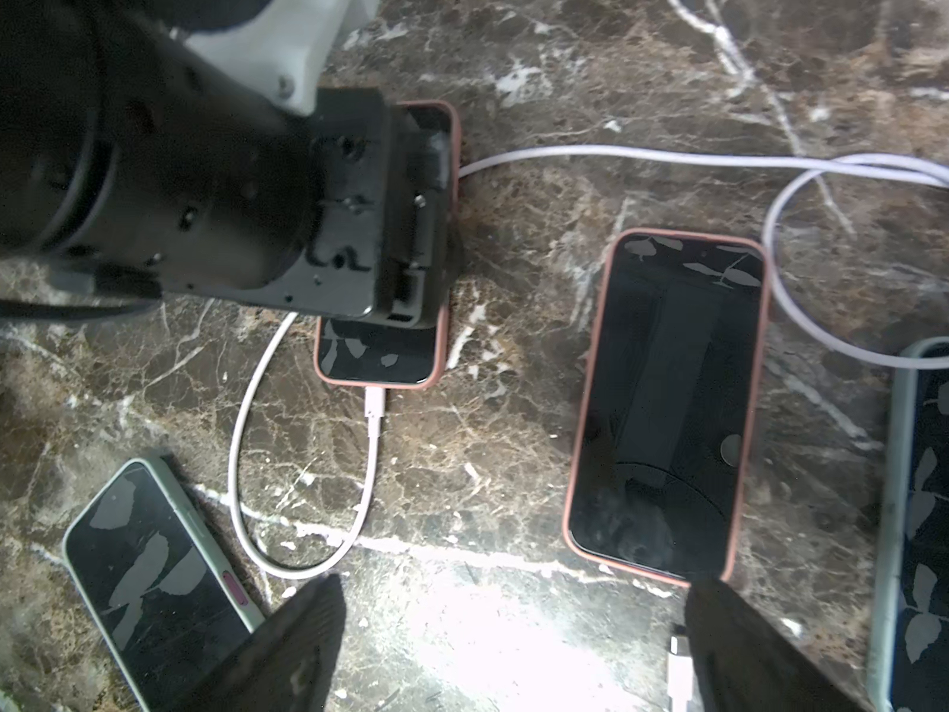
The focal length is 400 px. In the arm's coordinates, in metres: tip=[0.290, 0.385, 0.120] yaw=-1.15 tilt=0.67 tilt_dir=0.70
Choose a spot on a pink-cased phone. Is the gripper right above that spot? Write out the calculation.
Pink-cased phone: at (639, 231)
Going straight down, the gripper lands at: (556, 514)
Gap right in the picture ≈ 0.045 m
Gap up in the picture ≈ 0.129 m
Picture right, in the arm's axes = (cos(yaw), sin(yaw)) = (cos(-1.15), sin(-1.15)) = (0.408, -0.913)
Picture up, in the arm's axes = (-sin(yaw), cos(yaw)) = (0.913, 0.408)
Move = gap right · picture right + gap up · picture up = 0.045 · (0.408, -0.913) + 0.129 · (0.913, 0.408) = (0.136, 0.012) m
Goal = tip + move = (0.290, 0.385) + (0.136, 0.012) = (0.426, 0.397) m
Length of the move = √(0.136² + 0.012²) = 0.137 m
Lined up (within 0.02 m)? 0.137 ≥ 0.02, so no
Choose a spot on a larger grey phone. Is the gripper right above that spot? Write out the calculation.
Larger grey phone: at (172, 609)
Going straight down, the gripper lands at: (556, 514)
Gap right in the picture ≈ -0.209 m
Gap up in the picture ≈ -0.052 m
Picture right, in the arm's axes = (cos(yaw), sin(yaw)) = (cos(-1.15), sin(-1.15)) = (0.408, -0.913)
Picture up, in the arm's axes = (-sin(yaw), cos(yaw)) = (0.913, 0.408)
Move = gap right · picture right + gap up · picture up = -0.209 · (0.408, -0.913) + (-0.052) · (0.913, 0.408) = (-0.133, 0.170) m
Goal = tip + move = (0.290, 0.385) + (-0.133, 0.170) = (0.157, 0.555) m
Length of the move = √((-0.133)² + 0.170²) = 0.216 m
Lined up (within 0.02 m)? 0.216 ≥ 0.02, so no
